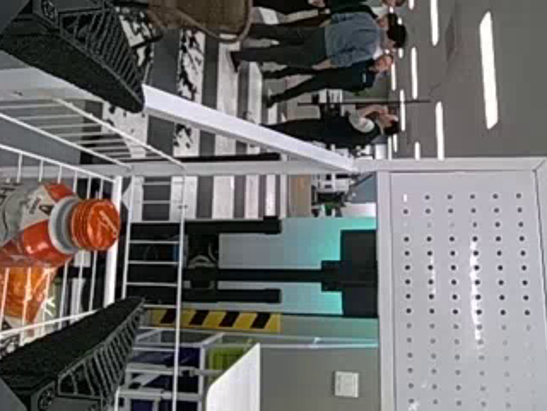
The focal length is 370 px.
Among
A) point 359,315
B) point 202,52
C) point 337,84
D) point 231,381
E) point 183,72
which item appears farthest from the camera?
point 337,84

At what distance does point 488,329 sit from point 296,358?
1.823 meters

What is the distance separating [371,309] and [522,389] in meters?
1.027

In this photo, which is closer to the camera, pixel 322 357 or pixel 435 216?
pixel 435 216

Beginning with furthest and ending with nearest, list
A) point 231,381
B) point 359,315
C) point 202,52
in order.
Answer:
point 202,52 > point 359,315 > point 231,381

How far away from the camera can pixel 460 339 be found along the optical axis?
1.288ft

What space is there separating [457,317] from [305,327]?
177.2cm

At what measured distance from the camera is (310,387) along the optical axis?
201.1 cm

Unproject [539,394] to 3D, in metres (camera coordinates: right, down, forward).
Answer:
(0.279, 0.199, 0.373)

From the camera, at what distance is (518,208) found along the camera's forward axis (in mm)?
398

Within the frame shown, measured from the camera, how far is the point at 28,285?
48.3 centimetres

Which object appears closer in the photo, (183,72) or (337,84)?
(183,72)

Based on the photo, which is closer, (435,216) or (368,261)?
(435,216)

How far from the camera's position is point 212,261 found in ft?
7.350

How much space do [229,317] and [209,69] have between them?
2.175 meters

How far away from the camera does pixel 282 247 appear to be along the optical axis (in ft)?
7.105

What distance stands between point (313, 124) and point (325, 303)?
2473 millimetres

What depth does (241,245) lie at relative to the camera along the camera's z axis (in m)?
2.219

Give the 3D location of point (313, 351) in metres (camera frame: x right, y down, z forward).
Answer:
(0.224, 0.810, 2.041)

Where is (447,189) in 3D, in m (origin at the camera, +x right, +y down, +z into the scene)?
(0.200, -0.019, 0.416)

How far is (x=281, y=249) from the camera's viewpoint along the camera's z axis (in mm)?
2167

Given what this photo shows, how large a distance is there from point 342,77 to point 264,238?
3.367 m

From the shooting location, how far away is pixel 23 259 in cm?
26.7
